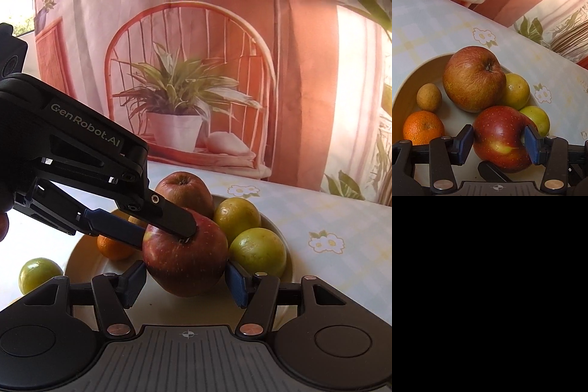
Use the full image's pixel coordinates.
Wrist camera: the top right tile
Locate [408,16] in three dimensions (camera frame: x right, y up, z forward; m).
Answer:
(-0.106, 0.102, 0.210)

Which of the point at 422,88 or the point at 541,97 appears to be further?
the point at 541,97

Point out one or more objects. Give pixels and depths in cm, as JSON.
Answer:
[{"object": "bowl", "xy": [402, 101], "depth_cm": 14.9}]

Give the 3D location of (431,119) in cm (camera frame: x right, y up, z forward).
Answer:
(-4.8, -1.8, 15.1)

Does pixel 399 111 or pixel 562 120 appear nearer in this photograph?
pixel 399 111

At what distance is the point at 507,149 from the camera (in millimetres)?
140

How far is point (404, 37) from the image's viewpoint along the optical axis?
19.7cm

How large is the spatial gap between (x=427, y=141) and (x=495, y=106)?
2.65 inches

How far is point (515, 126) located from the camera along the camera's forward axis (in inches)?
5.74

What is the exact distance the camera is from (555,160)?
77 mm

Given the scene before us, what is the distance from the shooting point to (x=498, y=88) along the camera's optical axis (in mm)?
178

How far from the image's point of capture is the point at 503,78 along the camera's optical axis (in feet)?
0.608

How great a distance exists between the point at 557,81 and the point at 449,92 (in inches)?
10.07

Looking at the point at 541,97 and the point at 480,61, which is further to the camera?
the point at 541,97

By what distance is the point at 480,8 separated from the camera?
16.04 inches

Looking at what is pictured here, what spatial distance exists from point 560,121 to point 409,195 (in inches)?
11.94

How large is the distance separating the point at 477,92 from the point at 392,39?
0.118 meters

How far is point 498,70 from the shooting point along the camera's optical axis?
0.601ft
